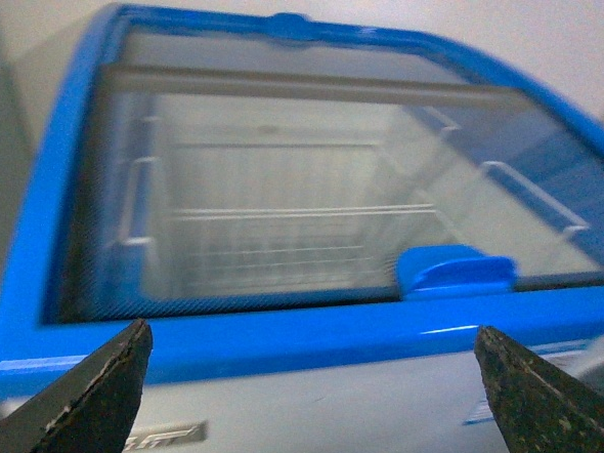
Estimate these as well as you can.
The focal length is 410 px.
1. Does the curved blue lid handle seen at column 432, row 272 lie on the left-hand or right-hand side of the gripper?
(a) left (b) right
(b)
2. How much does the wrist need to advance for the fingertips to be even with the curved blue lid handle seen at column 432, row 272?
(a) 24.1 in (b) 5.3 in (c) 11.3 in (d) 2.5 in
(b)
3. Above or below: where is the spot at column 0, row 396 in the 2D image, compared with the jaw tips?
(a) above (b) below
(b)
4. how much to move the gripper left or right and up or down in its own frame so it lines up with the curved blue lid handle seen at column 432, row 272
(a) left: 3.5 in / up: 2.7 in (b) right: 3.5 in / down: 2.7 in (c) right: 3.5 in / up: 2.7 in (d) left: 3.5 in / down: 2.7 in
(b)
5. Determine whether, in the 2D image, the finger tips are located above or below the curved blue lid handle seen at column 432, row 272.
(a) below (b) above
(a)
